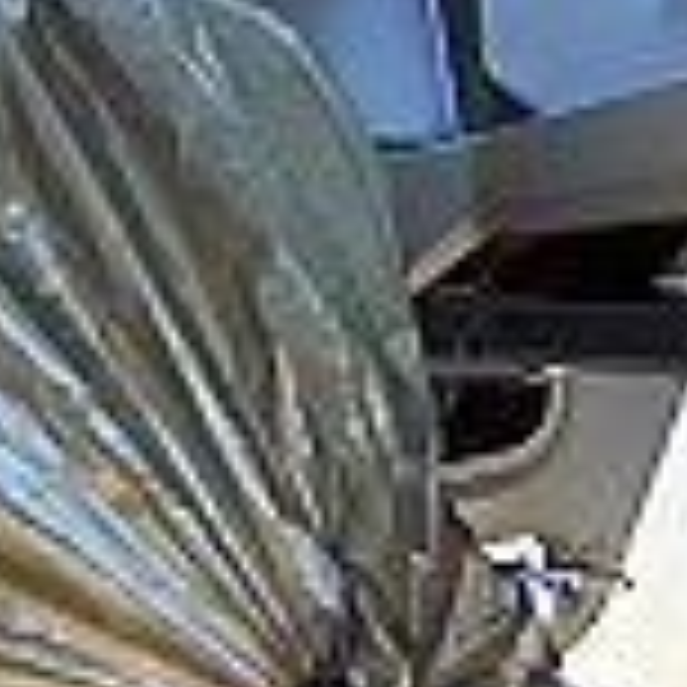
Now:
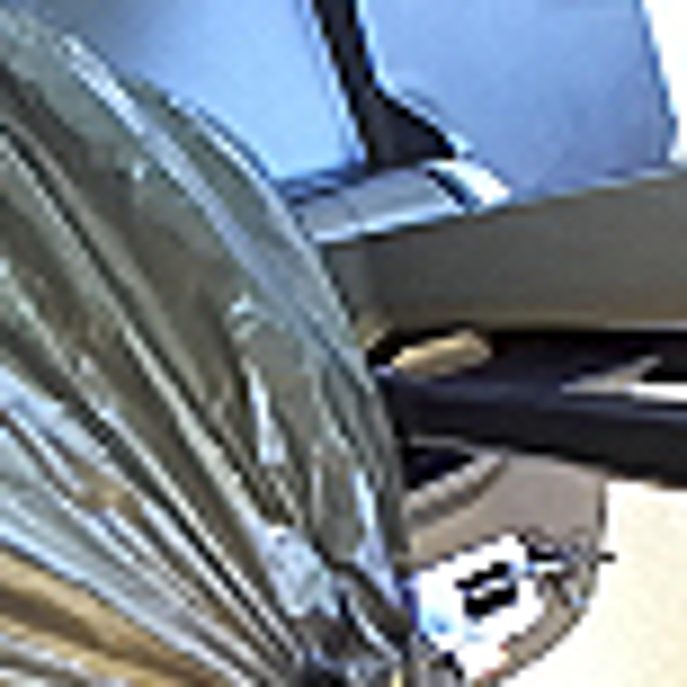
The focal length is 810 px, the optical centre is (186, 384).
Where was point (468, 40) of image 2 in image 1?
[579, 45]
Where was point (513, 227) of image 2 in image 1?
[646, 112]
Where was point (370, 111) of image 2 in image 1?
[472, 90]
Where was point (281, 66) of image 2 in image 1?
[392, 37]
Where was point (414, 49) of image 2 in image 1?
[526, 42]
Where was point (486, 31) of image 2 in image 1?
[598, 40]
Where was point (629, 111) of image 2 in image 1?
out of view
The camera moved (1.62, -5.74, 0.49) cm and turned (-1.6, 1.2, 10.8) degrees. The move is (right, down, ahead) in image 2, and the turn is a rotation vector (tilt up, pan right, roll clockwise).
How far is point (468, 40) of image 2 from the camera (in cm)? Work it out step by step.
Same point in image 1: (579, 45)
Lens distortion: small
Without the rotation = (579, 45) rotated by (1.6, -1.2, -10.8) degrees = (491, -45)
Disparity in y = -45 - 40 = -85 px
Pixels from centre = -45 - 384 = -429 px
Depth = (focal length × move down - pixels from centre × move ahead) / disparity = (810 × (-5.74) - (-429) × 0.49) / (-85) = (-4649.4 - (-210.21)) / (-85) = -4439.19 / (-85) = 52.2 cm
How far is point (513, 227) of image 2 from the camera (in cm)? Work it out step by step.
Same point in image 1: (646, 112)
Lens distortion: small
Without the rotation = (646, 112) rotated by (1.6, -1.2, -10.8) degrees = (568, 10)
Disparity in y = 10 - 227 = -217 px
Pixels from centre = 10 - 384 = -374 px
Depth = (focal length × move down - pixels from centre × move ahead) / disparity = (810 × (-5.74) - (-374) × 0.49) / (-217) = (-4649.4 - (-183.26)) / (-217) = -4466.14 / (-217) = 20.6 cm
